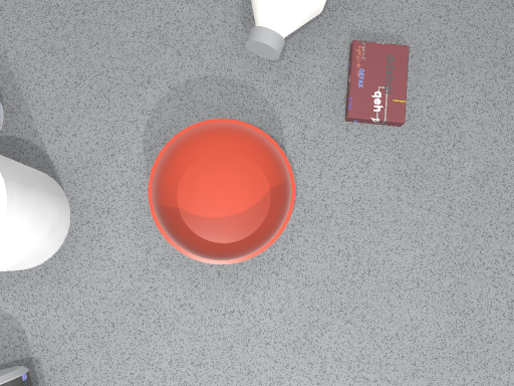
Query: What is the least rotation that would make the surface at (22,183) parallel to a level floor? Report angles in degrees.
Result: 90
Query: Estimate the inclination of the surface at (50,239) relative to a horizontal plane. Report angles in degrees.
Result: 90
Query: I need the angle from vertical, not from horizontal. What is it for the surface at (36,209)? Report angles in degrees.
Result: 0
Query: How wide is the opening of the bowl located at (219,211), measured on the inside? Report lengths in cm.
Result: 10.7
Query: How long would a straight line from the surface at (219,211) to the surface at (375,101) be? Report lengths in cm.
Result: 16.5
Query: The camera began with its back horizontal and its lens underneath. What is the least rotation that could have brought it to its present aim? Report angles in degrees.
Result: 7
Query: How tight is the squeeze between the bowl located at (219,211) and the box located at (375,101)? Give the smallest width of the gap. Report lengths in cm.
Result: 7.2
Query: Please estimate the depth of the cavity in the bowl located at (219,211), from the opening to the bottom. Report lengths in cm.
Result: 3.9
